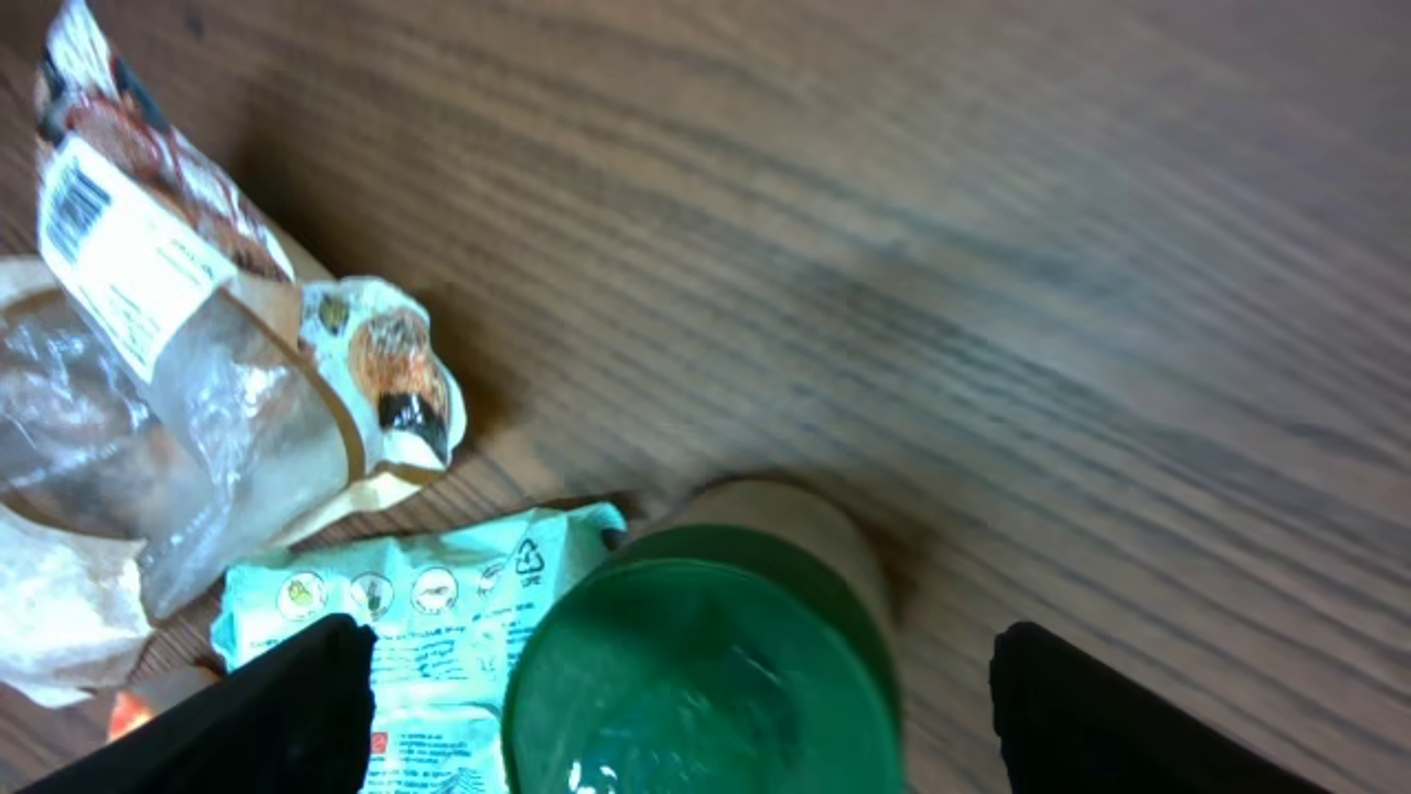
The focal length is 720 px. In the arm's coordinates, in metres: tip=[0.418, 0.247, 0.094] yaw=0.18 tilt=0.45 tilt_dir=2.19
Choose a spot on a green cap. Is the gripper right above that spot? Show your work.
Green cap: pixel (704, 676)
Where the gripper would land: (716, 623)
Error right in the image ≈ -0.001 m
Error up in the image ≈ -0.008 m
Image right, in the arm's axes = (cos(yaw), sin(yaw)) = (cos(0.18), sin(0.18)) = (0.984, 0.179)
Image up, in the arm's axes = (-sin(yaw), cos(yaw)) = (-0.179, 0.984)
Move = error right × image right + error up × image up = -0.001 × (0.984, 0.179) + (-0.008) × (-0.179, 0.984) = (0.000, -0.008) m
Target = tip + move = (0.418, 0.247) + (0.000, -0.008) = (0.418, 0.239) m
Distance to move = √(0.000² + (-0.008)²) = 0.008 m
Lined up (within 0.02 m)? 0.008 < 0.02, so yes
